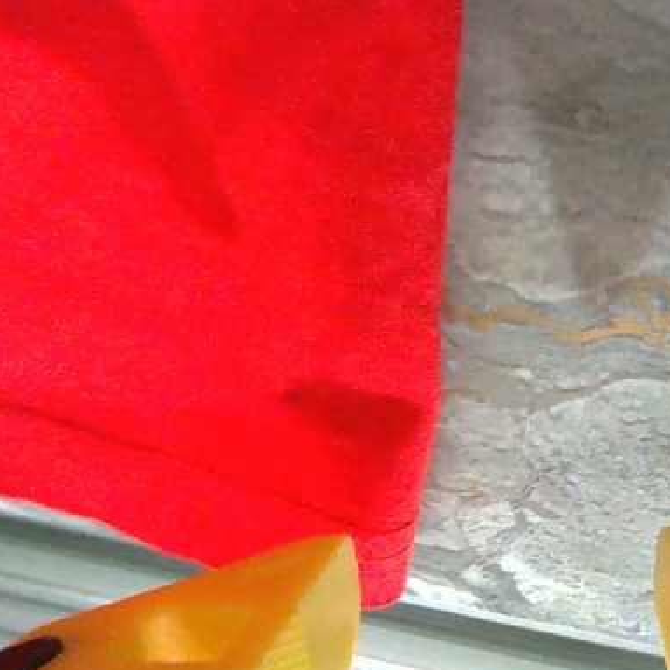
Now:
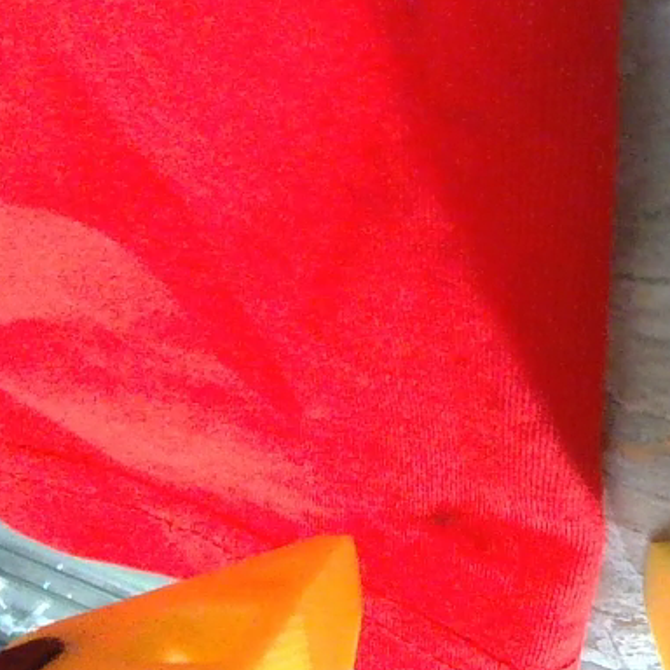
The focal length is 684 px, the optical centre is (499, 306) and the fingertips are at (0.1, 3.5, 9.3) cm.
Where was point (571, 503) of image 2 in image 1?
[419, 372]
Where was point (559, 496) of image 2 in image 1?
[408, 366]
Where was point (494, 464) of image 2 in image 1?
[349, 333]
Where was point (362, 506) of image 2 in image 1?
[219, 392]
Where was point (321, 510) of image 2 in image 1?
[179, 402]
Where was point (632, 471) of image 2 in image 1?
[477, 341]
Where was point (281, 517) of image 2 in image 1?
[137, 416]
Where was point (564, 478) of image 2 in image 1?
[421, 347]
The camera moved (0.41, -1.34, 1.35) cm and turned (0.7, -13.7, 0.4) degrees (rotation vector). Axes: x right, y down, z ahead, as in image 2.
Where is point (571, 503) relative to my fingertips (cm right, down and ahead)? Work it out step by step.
Same point in image 1: (419, 372)
Lens distortion: small
Corrected for the turn = (419, 372) rotated by (-0.7, 13.7, -0.4) degrees = (584, 381)
Shift in y = 381 − 503 = -122 px
Pixels from centre = 381 − 306 = 75 px
Depth = (focal length × move down − pixels from centre × move ahead) ÷ shift = (684 × (-1.34) − 75 × 1.35) ÷ (-122) = (-916.56 − 101.25) ÷ (-122) = -1017.81 ÷ (-122) = 8.3 cm
Right of the camera = (x − centre x) × depth ÷ focal length = (571 − 499) × 8.3 ÷ 684 = 0.9 cm
Down from the camera = (y − centre y) × depth ÷ focal length = (503 − 306) × 8.3 ÷ 684 = 2.4 cm
From the fingertips = (right, down, depth) − fingertips = (0.9, 2.4, 8.3) − (0.1, 3.5, 9.3) = (0.8, -1.1, -1.0) cm
Would the fingertips close on that exact spot? maybe
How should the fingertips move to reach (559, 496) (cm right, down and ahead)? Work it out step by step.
Same point in image 1: (408, 366)
Lens distortion: small
Corrected for the turn = (408, 366) rotated by (-0.7, 13.7, -0.4) degrees = (573, 374)
Shift in y = 374 − 496 = -122 px
Pixels from centre = 374 − 306 = 68 px
Depth = (focal length × move down − pixels from centre × move ahead) ÷ shift = (684 × (-1.34) − 68 × 1.35) ÷ (-122) = (-916.56 − 91.8) ÷ (-122) = -1008.36 ÷ (-122) = 8.3 cm
Right of the camera = (x − centre x) × depth ÷ focal length = (559 − 499) × 8.3 ÷ 684 = 0.7 cm
Down from the camera = (y − centre y) × depth ÷ focal length = (496 − 306) × 8.3 ÷ 684 = 2.3 cm
From the fingertips = (right, down, depth) − fingertips = (0.7, 2.3, 8.3) − (0.1, 3.5, 9.3) = (0.6, -1.2, -1.0) cm
Would the fingertips close on that exact spot? maybe
